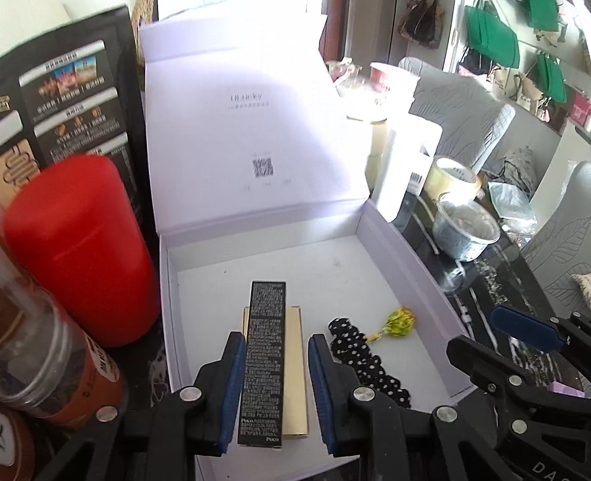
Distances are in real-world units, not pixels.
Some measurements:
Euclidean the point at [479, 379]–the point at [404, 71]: 19 inches
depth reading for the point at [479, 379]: 4 inches
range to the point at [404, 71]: 16 inches
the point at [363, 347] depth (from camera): 8 inches
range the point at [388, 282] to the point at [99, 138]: 13 inches
